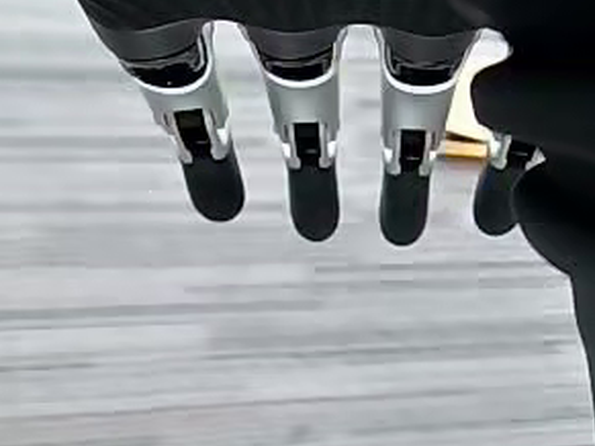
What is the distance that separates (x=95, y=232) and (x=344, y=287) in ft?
0.777

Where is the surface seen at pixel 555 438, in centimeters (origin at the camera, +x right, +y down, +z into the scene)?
(24.8, 20.4, 56.8)

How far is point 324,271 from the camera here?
0.622m

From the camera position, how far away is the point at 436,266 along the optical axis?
62.9 cm

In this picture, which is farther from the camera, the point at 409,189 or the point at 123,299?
the point at 123,299

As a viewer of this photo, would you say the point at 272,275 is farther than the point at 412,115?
Yes

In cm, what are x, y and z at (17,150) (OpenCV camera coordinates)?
(-25.8, -6.2, 65.3)

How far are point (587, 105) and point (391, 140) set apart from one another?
4.80 inches

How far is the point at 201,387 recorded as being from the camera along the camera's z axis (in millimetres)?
572

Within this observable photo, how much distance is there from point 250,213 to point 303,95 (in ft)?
1.575

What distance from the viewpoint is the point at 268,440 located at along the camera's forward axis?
0.556 metres

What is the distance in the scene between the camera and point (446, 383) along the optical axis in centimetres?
58.4

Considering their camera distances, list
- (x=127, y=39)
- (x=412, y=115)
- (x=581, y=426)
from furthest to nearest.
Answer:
(x=581, y=426) → (x=412, y=115) → (x=127, y=39)

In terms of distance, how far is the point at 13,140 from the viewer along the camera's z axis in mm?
657

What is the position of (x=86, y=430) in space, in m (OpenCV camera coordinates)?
(-0.185, 0.181, 0.554)

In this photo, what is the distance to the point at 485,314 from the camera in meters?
0.614

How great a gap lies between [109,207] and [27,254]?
8.4 cm

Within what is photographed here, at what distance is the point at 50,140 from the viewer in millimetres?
658

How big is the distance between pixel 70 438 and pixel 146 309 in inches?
5.14

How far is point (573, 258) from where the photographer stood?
65 millimetres

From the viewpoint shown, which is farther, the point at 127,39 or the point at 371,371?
the point at 371,371

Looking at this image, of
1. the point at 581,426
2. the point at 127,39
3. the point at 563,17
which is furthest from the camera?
the point at 581,426
